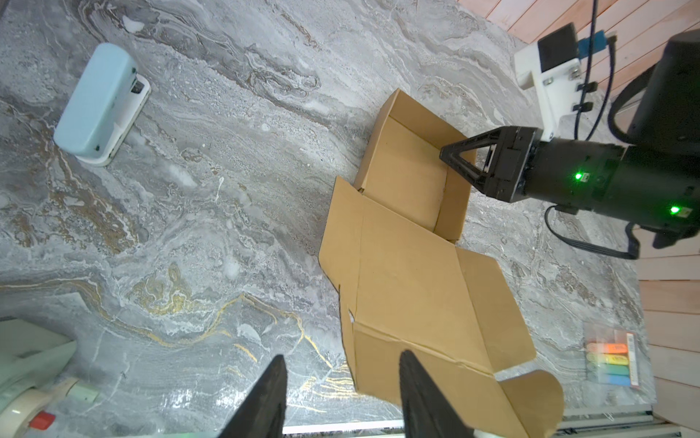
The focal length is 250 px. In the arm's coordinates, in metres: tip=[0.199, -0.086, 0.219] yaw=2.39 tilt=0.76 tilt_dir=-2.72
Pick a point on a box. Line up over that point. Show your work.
Box: at (426, 298)
Where the gripper would land: (283, 310)
Offset right in the picture ≈ 0.124 m
Offset up in the picture ≈ 0.013 m
Picture right, in the arm's axes = (cos(yaw), sin(yaw)) = (cos(2.39), sin(2.39)) = (-0.731, 0.683)
Picture up, in the arm's axes = (-sin(yaw), cos(yaw)) = (-0.683, -0.731)
Move = offset right × picture right + offset up × picture up = 0.124 × (-0.731, 0.683) + 0.013 × (-0.683, -0.731) = (-0.100, 0.075) m
Target = tip + move = (0.199, -0.086) + (-0.100, 0.075) = (0.099, -0.011) m
Distance to move = √((-0.100)² + 0.075²) = 0.125 m
Lined up to begin with (within 0.02 m)? 0.125 ≥ 0.02, so no
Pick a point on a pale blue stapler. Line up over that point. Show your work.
Pale blue stapler: at (110, 93)
Where the gripper would land: (283, 310)
Offset right in the picture ≈ -0.172 m
Offset up in the picture ≈ 0.191 m
Picture right, in the arm's axes = (cos(yaw), sin(yaw)) = (cos(2.39), sin(2.39)) = (-0.731, 0.683)
Picture up, in the arm's axes = (-sin(yaw), cos(yaw)) = (-0.683, -0.731)
Move = offset right × picture right + offset up × picture up = -0.172 × (-0.731, 0.683) + 0.191 × (-0.683, -0.731) = (-0.005, -0.257) m
Target = tip + move = (0.199, -0.086) + (-0.005, -0.257) = (0.194, -0.343) m
Distance to move = √((-0.005)² + (-0.257)²) = 0.257 m
Lined up to begin with (within 0.02 m)? 0.257 ≥ 0.02, so no
